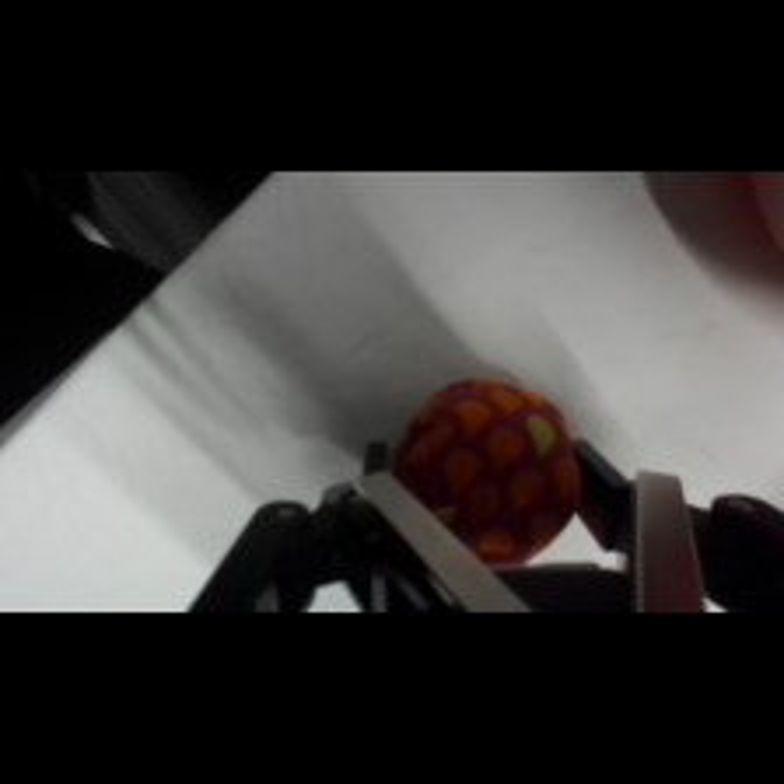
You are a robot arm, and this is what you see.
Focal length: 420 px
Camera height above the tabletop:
6.4 inches.
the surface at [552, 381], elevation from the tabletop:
0.0 inches.
